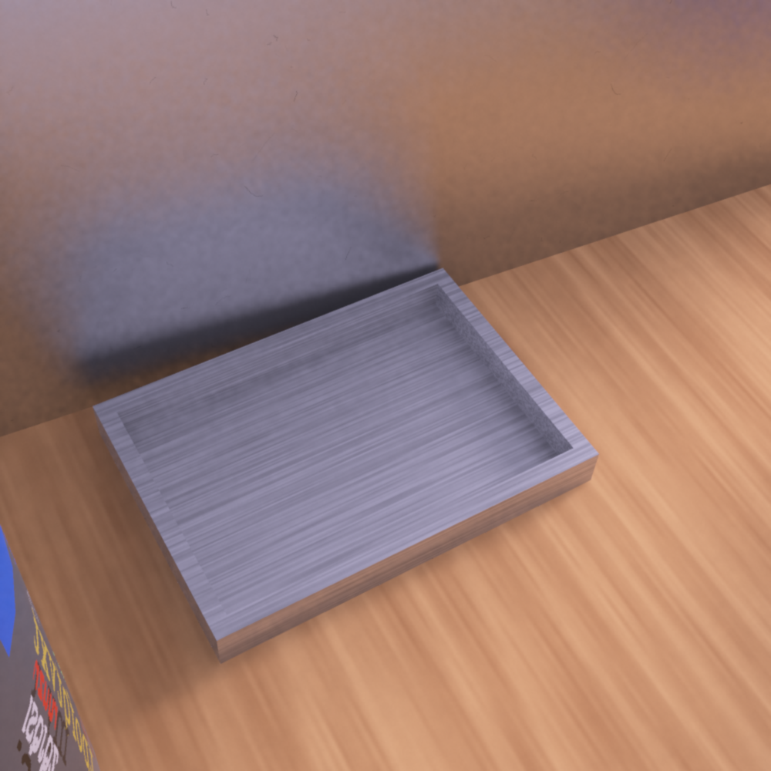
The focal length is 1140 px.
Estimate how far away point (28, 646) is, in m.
0.161
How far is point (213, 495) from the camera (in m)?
0.271
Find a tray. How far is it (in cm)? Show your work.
Position in the image: (338, 456)
Endpoints: (154, 536), (516, 356)
Size in the image = sqrt((516 - 154)^2 + (536 - 356)^2) = 404 px
Actual size ≈ 10.1 cm
Distance from the camera = focal length * actual size / size in the image = 1140 * 10.1 / 404 = 28.5 cm
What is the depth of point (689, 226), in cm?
34.2
